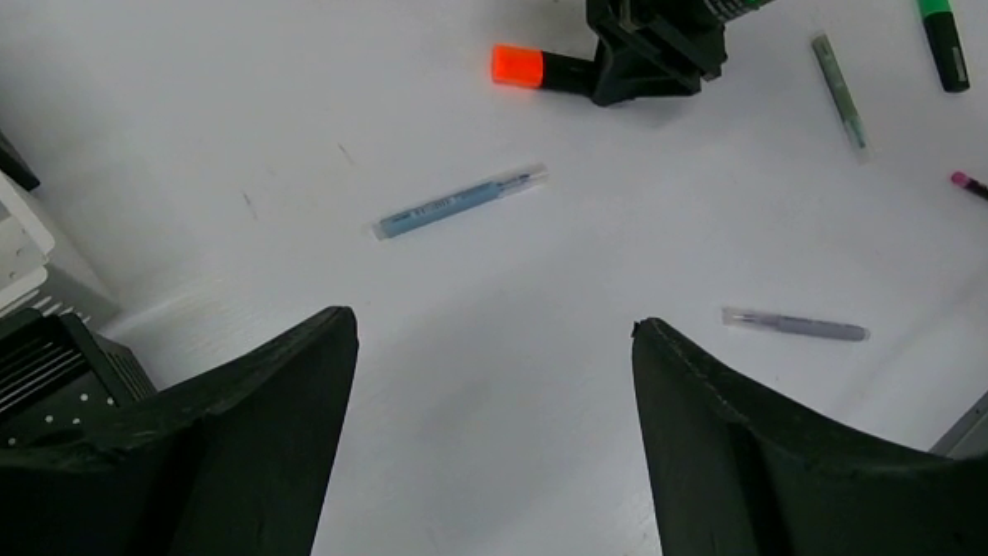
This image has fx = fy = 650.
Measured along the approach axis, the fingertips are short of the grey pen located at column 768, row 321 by 17.1 centimeters.
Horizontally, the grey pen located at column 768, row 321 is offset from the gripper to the right.
